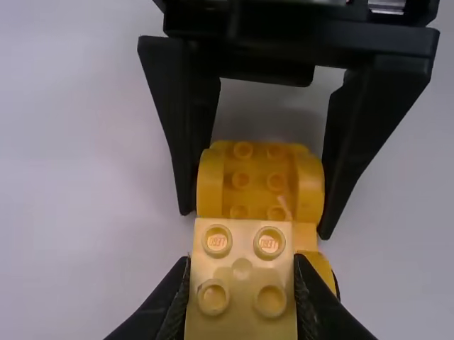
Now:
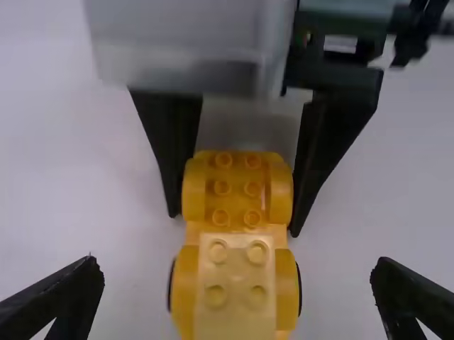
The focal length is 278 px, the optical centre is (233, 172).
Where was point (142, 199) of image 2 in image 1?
[151, 195]
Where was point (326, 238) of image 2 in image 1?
[361, 242]
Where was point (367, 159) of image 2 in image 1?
[403, 155]
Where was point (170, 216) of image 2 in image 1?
[182, 213]
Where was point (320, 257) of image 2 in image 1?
[356, 264]
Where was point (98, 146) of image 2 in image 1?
[105, 139]
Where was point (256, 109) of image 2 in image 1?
[277, 101]
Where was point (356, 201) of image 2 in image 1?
[393, 201]
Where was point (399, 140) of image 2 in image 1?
[437, 136]
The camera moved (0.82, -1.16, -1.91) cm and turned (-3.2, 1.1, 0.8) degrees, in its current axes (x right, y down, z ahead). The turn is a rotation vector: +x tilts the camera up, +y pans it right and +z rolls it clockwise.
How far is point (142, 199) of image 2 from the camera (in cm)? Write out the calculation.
Same point in image 1: (151, 195)
Lens distortion: small
Corrected for the turn = (151, 195) rotated by (3.2, -1.1, -0.8) degrees = (146, 181)
Disparity in y = 181 − 199 = -18 px
Pixels from centre = 181 − 172 = 9 px
Depth = (focal length × move down − pixels from centre × move ahead) ÷ disparity = (278 × (-1.16) − 9 × (-1.91)) ÷ (-18) = (-322.48 − (-17.19)) ÷ (-18) = -305.29 ÷ (-18) = 17.0 cm
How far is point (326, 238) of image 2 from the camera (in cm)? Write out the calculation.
Same point in image 1: (361, 242)
Lens distortion: small
Corrected for the turn = (361, 242) rotated by (3.2, -1.1, -0.8) degrees = (354, 223)
Disparity in x = 354 − 326 = 28 px
Pixels from centre = 354 − 233 = 121 px
Depth = (focal length × move right − pixels from centre × move ahead) ÷ disparity = (278 × 0.82 − 121 × (-1.91)) ÷ 28 = (227.96 − (-231.11)) ÷ 28 = 459.07 ÷ 28 = 16.4 cm
